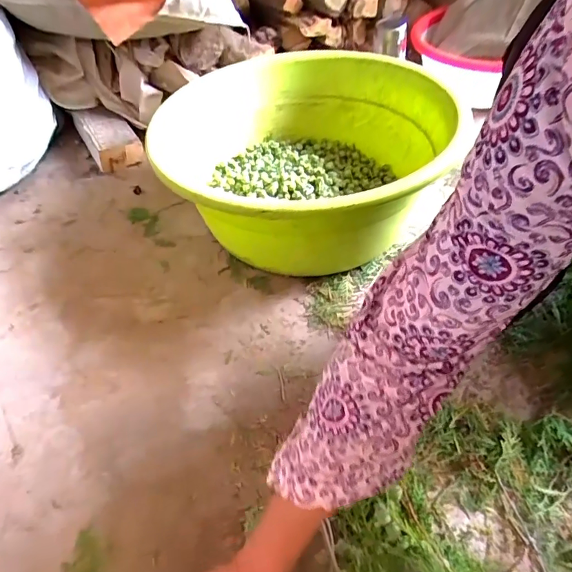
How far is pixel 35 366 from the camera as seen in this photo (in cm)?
62.6

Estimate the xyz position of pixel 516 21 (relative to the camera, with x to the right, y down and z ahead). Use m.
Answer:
(0.474, -0.543, 0.930)

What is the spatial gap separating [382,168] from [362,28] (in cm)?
47.8

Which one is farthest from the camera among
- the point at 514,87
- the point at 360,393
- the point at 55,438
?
the point at 55,438

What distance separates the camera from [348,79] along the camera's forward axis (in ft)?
2.590

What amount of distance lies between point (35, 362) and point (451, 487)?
0.558 m

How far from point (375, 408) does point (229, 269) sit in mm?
433

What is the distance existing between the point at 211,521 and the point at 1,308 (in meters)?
0.478

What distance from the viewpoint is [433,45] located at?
1016 mm

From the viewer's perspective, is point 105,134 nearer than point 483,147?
No

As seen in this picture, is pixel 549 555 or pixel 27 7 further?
pixel 27 7

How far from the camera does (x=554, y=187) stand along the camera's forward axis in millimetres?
203

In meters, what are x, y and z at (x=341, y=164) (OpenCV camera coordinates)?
(0.100, -0.219, 0.814)

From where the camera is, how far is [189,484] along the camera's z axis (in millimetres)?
506

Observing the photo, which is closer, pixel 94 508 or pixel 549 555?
pixel 549 555

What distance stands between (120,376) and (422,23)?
3.184 ft

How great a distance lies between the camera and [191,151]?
82.5 cm

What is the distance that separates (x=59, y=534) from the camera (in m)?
0.480

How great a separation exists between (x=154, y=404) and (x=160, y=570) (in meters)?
0.188

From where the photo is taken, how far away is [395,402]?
1.045ft

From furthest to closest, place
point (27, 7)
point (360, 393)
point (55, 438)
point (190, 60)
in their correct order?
1. point (190, 60)
2. point (27, 7)
3. point (55, 438)
4. point (360, 393)

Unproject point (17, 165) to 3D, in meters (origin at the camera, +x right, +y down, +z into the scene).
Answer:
(-0.508, -0.228, 0.856)

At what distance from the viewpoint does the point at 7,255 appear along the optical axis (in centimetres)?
79.0
